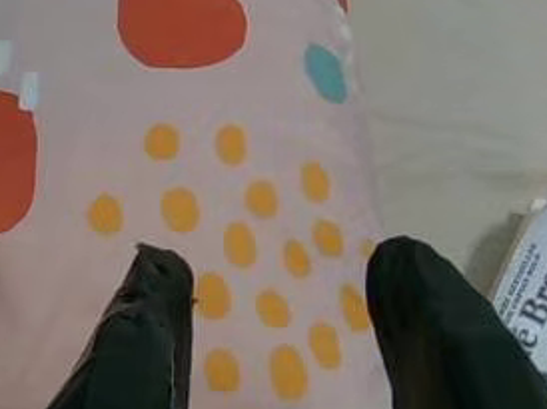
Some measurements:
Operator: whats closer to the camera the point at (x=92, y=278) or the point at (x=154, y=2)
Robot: The point at (x=92, y=278).
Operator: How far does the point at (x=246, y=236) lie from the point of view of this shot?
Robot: 0.292 meters.
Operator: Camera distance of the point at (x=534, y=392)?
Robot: 0.077 meters.
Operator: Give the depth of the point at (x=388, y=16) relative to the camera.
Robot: 0.546 meters.
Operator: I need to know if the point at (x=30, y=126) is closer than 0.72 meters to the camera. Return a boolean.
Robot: True
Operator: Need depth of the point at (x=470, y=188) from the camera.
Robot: 0.466 meters.
